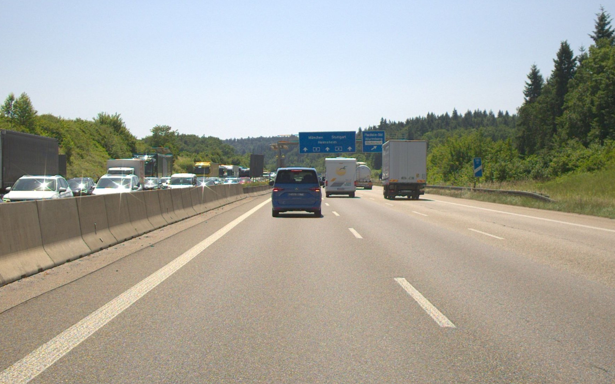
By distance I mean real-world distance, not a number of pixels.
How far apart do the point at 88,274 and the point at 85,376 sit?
942 centimetres

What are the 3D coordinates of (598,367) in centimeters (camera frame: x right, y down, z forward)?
(234, 140, 970)

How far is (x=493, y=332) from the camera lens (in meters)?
11.8

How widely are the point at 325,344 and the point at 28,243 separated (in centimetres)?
905

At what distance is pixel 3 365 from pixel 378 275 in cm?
968

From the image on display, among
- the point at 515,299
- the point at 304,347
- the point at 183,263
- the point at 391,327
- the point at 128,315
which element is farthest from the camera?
the point at 183,263

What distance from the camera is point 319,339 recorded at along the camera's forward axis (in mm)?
11243

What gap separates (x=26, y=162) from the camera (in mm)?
63287

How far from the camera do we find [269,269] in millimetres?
19592

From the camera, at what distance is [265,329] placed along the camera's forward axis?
11917 mm

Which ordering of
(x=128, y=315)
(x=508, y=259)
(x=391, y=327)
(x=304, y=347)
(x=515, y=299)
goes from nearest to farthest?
(x=304, y=347) < (x=391, y=327) < (x=128, y=315) < (x=515, y=299) < (x=508, y=259)

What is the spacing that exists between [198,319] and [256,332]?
134 cm

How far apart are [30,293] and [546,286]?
7.01 metres

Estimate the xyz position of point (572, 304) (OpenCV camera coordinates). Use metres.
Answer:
(3.17, 1.34, 14.43)

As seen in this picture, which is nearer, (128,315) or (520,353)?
(520,353)

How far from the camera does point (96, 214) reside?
2460cm

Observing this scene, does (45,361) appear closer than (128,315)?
Yes

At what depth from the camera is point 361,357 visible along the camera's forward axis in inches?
398

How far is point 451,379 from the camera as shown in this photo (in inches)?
358

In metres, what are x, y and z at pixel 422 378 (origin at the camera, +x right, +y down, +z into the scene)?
(0.88, 1.41, 9.20)

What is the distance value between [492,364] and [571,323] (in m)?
2.95

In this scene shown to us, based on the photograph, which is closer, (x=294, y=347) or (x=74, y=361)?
(x=74, y=361)

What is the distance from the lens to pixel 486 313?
531 inches
